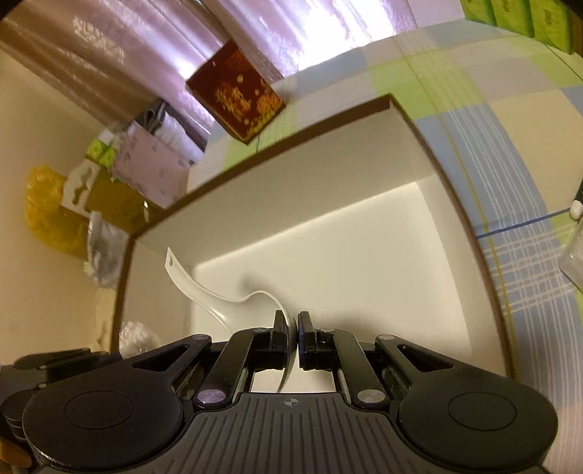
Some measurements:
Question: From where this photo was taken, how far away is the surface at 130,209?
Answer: About 98.7 cm

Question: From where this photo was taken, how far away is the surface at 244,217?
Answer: About 30.5 cm

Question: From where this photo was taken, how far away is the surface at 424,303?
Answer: About 22.2 cm

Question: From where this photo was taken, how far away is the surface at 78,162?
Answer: About 127.7 cm

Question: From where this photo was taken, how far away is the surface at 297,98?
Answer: About 45.4 cm

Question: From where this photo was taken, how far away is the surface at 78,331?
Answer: About 113.8 cm

